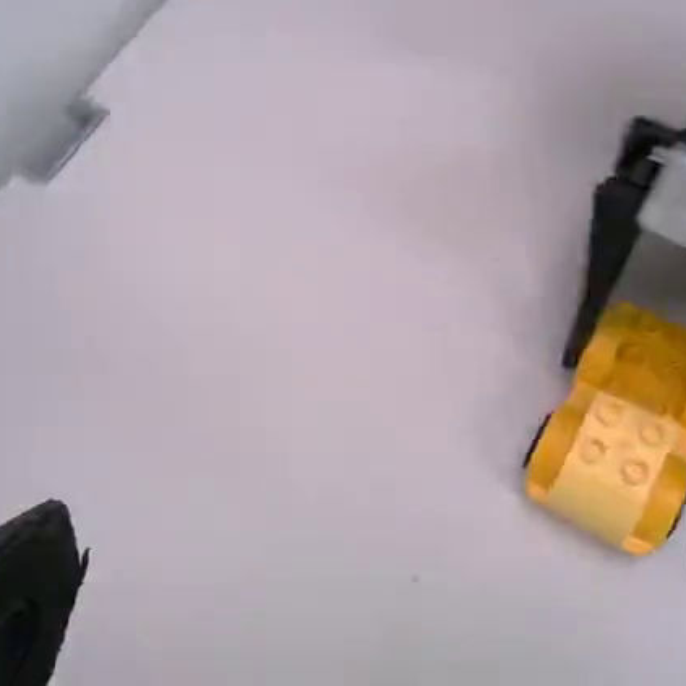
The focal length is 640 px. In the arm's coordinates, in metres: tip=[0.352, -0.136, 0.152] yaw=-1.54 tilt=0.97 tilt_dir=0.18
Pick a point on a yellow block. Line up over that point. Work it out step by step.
Yellow block: at (608, 466)
Going straight down, the gripper lands at: (490, 601)
Gap right in the image ~ 0.050 m
Gap up in the image ~ 0.042 m
Image right, in the arm's axes = (cos(yaw), sin(yaw)) = (cos(-1.54), sin(-1.54)) = (0.031, -1.000)
Image up, in the arm's axes = (-sin(yaw), cos(yaw)) = (1.000, 0.031)
Move = gap right * image right + gap up * image up = 0.050 * (0.031, -1.000) + 0.042 * (1.000, 0.031) = (0.044, -0.049) m
Target = tip + move = (0.352, -0.136) + (0.044, -0.049) = (0.396, -0.185) m
Length of the move = sqrt(0.044**2 + (-0.049)**2) = 0.066 m
Lined up to begin with (within 0.02 m)? 0.066 >= 0.02, so no
